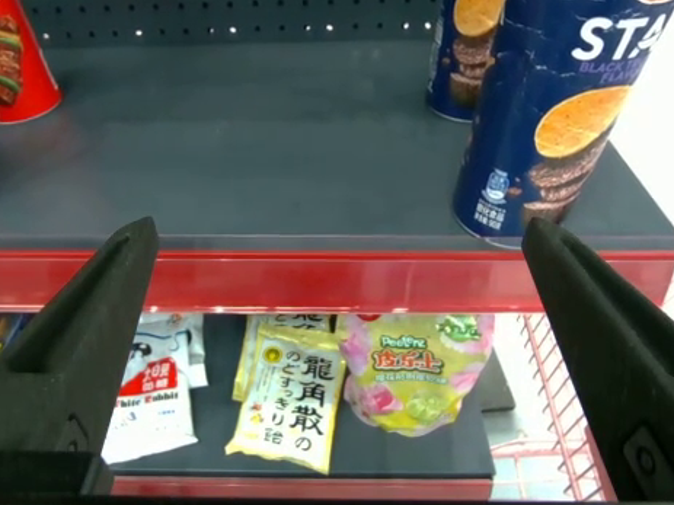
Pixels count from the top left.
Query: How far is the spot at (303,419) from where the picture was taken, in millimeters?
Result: Looks like 631 millimeters.
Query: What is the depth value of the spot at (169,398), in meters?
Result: About 0.632 meters from the camera.
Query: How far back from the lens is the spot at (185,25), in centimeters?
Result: Roughly 47.4 centimeters from the viewpoint.
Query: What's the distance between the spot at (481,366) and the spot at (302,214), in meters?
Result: Roughly 0.338 meters.
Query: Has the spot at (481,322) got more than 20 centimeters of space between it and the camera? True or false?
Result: True.
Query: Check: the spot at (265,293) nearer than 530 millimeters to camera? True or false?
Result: True.
